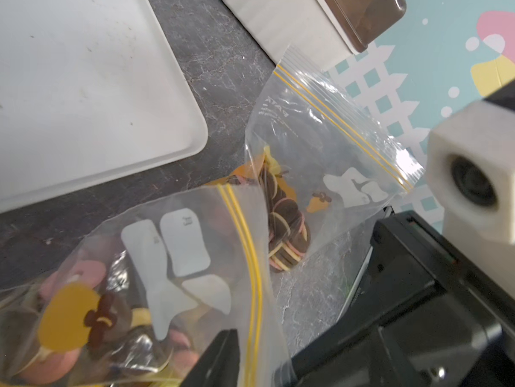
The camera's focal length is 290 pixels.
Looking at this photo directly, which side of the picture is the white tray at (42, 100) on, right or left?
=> left
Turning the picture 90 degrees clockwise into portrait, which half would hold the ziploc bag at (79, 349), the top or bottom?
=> top
